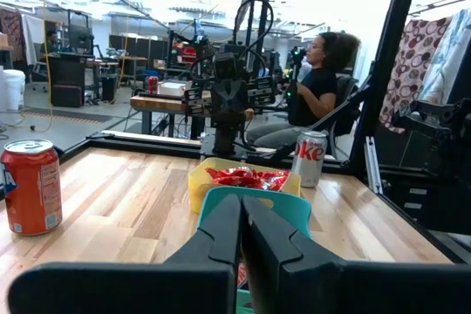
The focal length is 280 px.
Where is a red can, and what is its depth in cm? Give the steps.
Location: (29, 160)
Edges: (26, 140), (38, 233)
Span in the image = √((38 - 26)² + (233 - 140)²) = 94 px
Actual span ≈ 13.0 cm
Depth = focal length × actual span / span in the image = 280 × 13.0 / 94 = 38.7 cm
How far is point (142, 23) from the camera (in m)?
4.832
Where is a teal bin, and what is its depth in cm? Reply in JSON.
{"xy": [289, 205], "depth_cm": 40.9}
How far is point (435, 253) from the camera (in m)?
0.448
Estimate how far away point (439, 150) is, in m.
0.747
